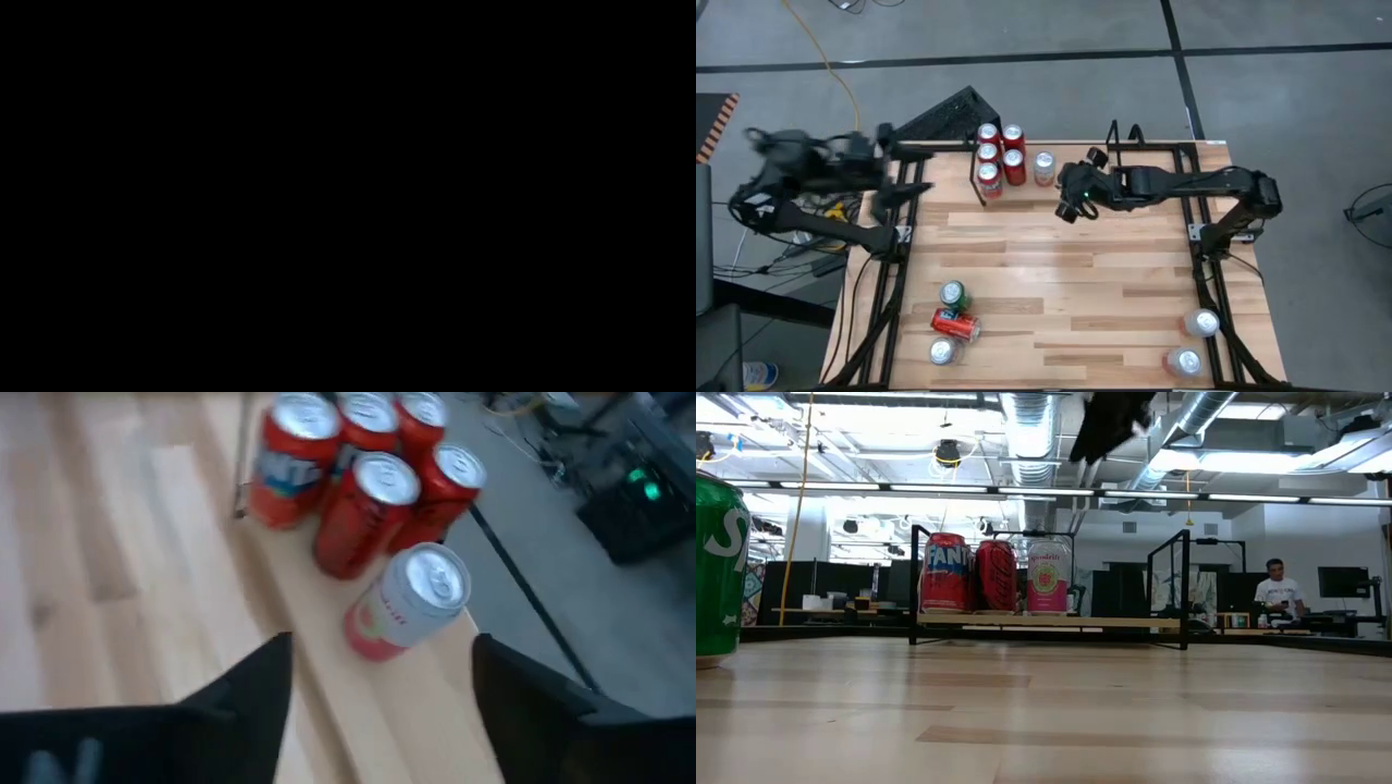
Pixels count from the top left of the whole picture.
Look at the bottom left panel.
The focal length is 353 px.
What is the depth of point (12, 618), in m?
0.290
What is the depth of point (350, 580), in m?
0.363
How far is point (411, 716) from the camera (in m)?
0.327
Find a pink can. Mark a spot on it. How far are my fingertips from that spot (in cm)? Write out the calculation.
Where the fingertips would meet: at (385, 649), depth ≈ 10.9 cm
Pink can: at (408, 604), depth ≈ 25.3 cm
Forward = object depth - fingertip depth = 25.3 - 10.9 = 14.4 cm
Right of the fingertips ≈ 3.0 cm
Down from the fingertips ≈ -0.7 cm
Distance = √(forward² + right² + down²) = √(14.4² + 3.0² + (-0.7)²) = 14.7 cm
